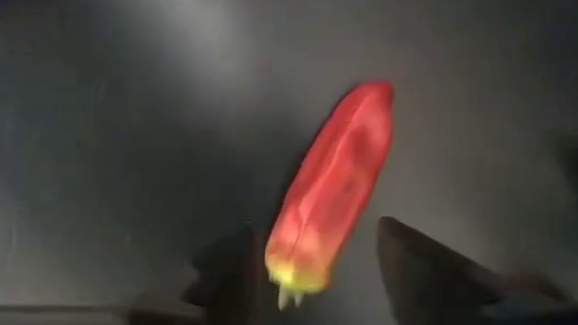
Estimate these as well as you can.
Please tell me the depth of the point at (321, 57) as seen from the camera. No need to be exact.

~21 cm.

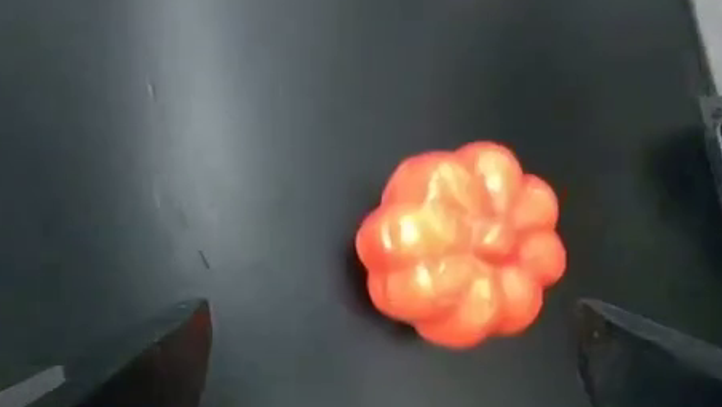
Please tell me the depth of the point at (713, 63) as seen from the camera. No need to be exact.

~33 cm.

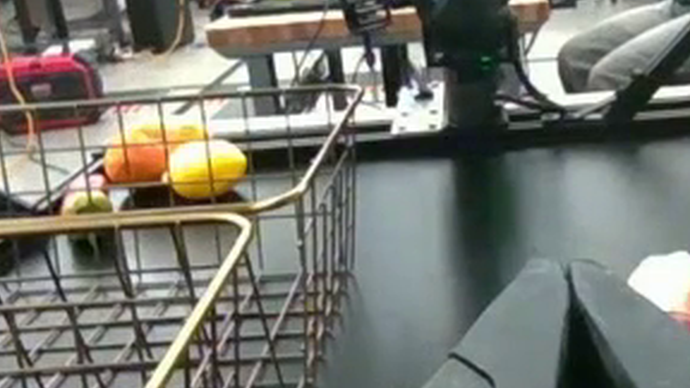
Please tell me the depth of the point at (343, 37) as seen from the camera. No need to be exact.

~176 cm.

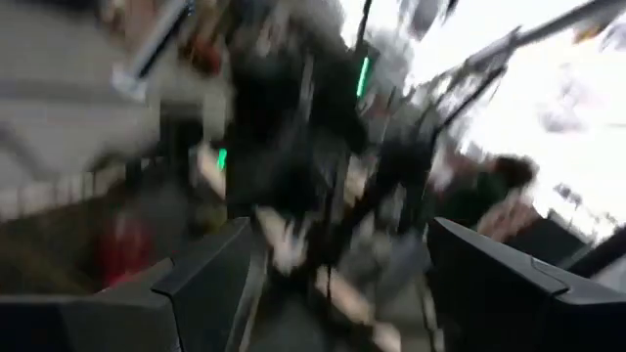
Please tell me the depth of the point at (573, 236) as seen from the camera. No need to be exact.

~288 cm.

